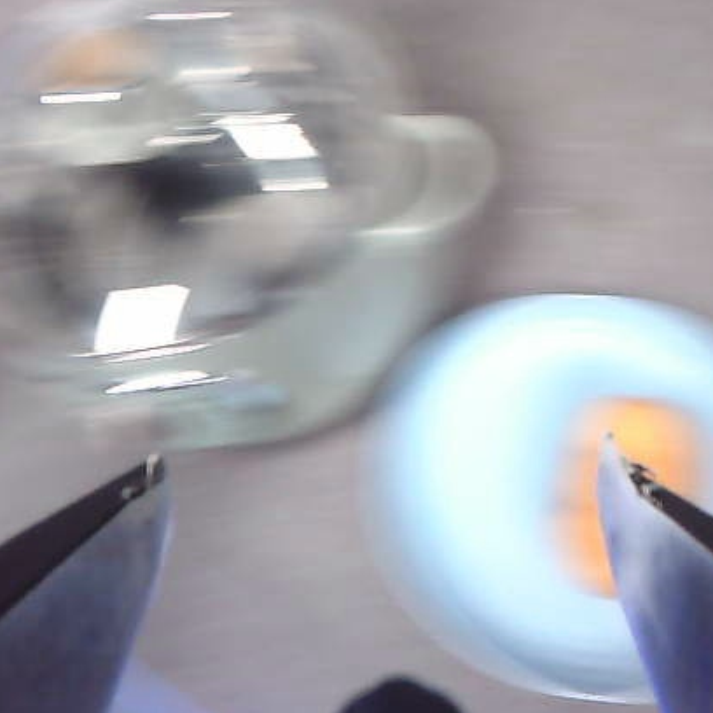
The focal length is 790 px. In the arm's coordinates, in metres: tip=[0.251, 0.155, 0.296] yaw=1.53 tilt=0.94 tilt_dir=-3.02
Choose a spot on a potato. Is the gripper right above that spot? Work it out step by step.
Potato: pixel (664, 441)
Going straight down, the gripper lands at: (507, 689)
Offset right in the picture ≈ 0.080 m
Offset up in the picture ≈ 0.092 m
Picture right, in the arm's axes = (cos(yaw), sin(yaw)) = (cos(1.53), sin(1.53)) = (0.041, 0.999)
Picture up, in the arm's axes = (-sin(yaw), cos(yaw)) = (-0.999, 0.041)
Move = offset right · picture right + offset up · picture up = 0.080 · (0.041, 0.999) + 0.092 · (-0.999, 0.041) = (-0.089, 0.084) m
New position = tip + move = (0.251, 0.155) + (-0.089, 0.084) = (0.162, 0.239) m
Distance to move = √((-0.089)² + 0.084²) = 0.122 m
Lined up (within 0.02 m)? 0.122 ≥ 0.02, so no
